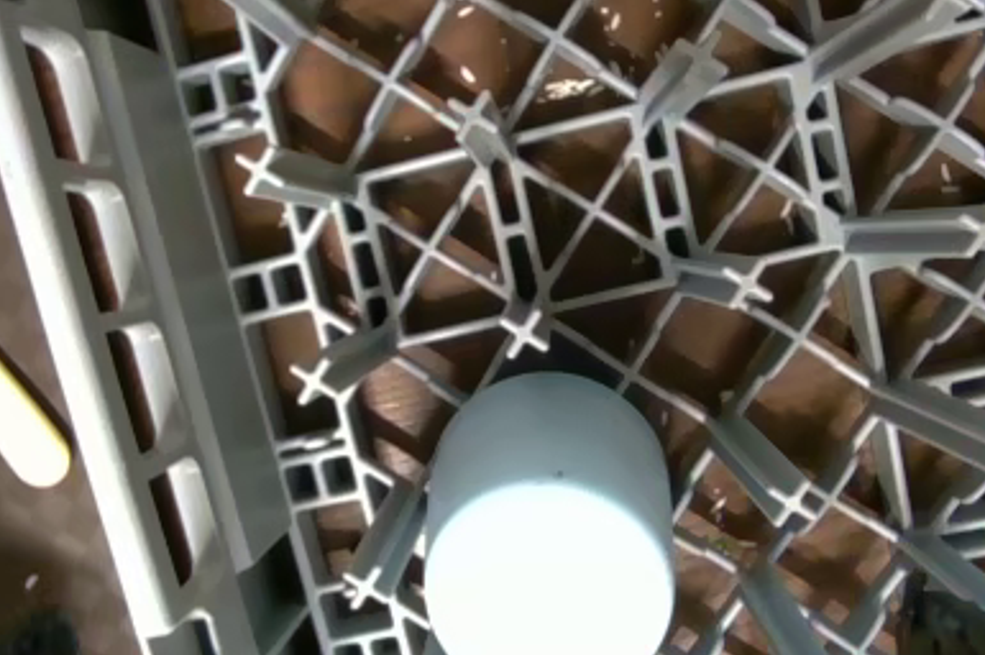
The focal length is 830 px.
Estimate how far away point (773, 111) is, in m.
0.261
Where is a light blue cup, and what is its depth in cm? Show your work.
Location: (543, 536)
Edge pixels: (425, 541), (671, 541)
Apparent span = 671 - 425 = 246 px
Actual span ≈ 5.6 cm
Distance from the camera = focal length · actual span / apparent span = 830 · 5.6 / 246 = 18.9 cm
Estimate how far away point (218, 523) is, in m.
0.243
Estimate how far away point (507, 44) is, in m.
0.269
